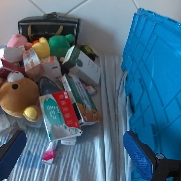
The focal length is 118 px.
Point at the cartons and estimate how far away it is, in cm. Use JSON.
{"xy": [62, 113], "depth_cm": 26.0}
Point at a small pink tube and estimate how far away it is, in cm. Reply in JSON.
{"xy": [49, 152], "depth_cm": 25.8}
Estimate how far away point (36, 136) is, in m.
0.299
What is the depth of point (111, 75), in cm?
49.1
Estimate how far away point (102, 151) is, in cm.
26.6
